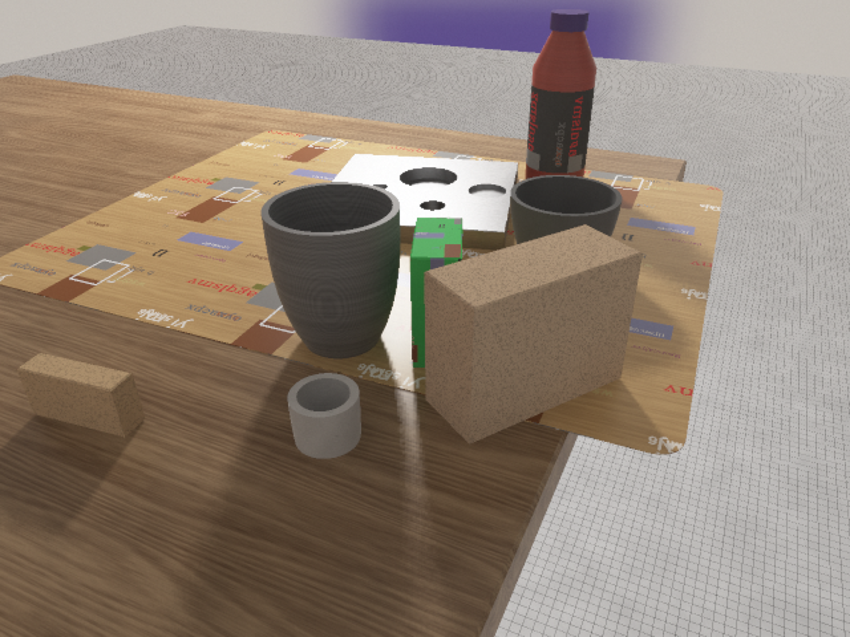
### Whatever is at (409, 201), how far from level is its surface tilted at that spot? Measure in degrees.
0

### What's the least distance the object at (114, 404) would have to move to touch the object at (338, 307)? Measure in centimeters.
8.3

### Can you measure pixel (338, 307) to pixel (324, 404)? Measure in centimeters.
5.1

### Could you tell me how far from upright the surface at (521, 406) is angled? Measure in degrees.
0

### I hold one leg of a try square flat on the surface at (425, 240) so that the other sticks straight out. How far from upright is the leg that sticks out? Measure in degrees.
0

